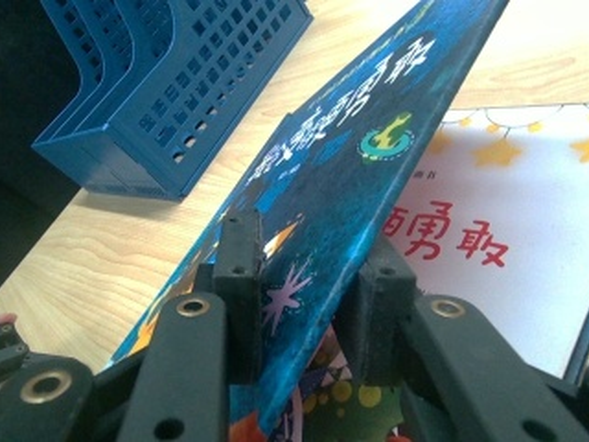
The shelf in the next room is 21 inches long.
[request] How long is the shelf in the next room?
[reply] The shelf in the next room is 21 inches long.
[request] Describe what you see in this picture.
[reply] A dark gripper holds a thin blue book at a slant above a light wooden table, with a blue plastic rack behind it and other illustrated covers lying underneath.
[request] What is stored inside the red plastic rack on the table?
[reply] The rack is blue, not red, and looks empty.
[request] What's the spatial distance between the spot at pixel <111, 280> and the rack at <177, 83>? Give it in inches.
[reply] 7.0
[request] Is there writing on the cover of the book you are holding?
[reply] Yes, there are white characters written on the blue cover.
